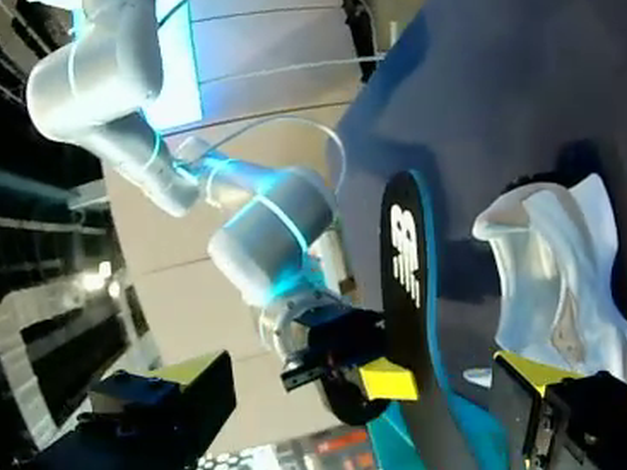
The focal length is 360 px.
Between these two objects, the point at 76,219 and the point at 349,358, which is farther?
the point at 76,219

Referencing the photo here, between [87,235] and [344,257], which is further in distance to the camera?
[87,235]

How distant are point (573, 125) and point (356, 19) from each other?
2.490 meters

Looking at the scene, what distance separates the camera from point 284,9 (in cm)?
220.0

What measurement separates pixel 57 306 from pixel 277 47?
5387 millimetres

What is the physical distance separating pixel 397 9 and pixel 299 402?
9.110 feet

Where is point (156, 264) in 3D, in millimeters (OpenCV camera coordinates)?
(-1032, 193, 2205)

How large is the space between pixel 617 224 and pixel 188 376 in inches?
13.01

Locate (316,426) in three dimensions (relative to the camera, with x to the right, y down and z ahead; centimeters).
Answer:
(-1.4, 150.7, 257.3)

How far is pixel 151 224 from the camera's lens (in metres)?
2.163

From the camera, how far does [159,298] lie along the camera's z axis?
2.240 metres

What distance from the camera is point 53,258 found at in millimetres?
4884

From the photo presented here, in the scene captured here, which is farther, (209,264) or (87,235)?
(87,235)

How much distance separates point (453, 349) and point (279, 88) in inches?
79.69

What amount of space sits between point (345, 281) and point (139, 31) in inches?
68.84

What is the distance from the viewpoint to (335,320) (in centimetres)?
32.1

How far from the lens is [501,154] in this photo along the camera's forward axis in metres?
0.371

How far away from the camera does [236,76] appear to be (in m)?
2.105

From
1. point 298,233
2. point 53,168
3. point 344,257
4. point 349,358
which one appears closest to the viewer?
point 349,358

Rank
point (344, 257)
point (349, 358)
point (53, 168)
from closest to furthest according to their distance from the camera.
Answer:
1. point (349, 358)
2. point (344, 257)
3. point (53, 168)

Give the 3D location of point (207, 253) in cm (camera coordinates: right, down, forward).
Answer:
(-69.4, 12.4, 229.4)

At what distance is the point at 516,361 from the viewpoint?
8.9cm

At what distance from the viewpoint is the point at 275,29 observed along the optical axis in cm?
219.9
